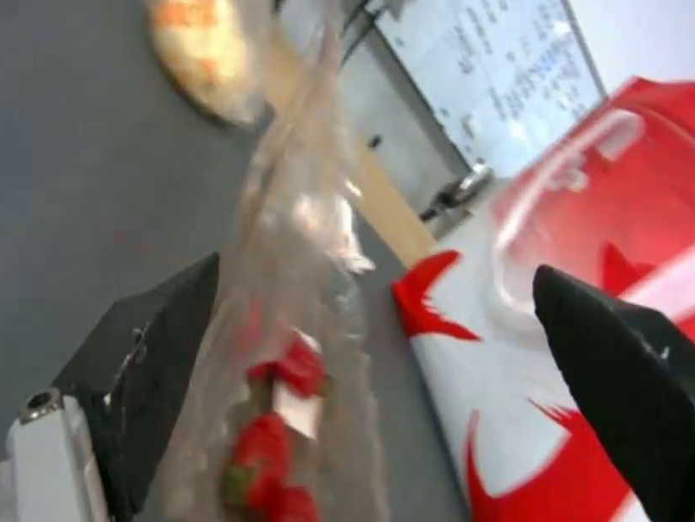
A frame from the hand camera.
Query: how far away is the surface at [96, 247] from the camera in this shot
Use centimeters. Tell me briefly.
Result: About 18.0 cm.
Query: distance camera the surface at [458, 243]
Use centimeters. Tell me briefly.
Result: Somewhere near 43.1 cm.
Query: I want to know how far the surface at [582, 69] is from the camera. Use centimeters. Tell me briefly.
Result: Maybe 290.7 cm.
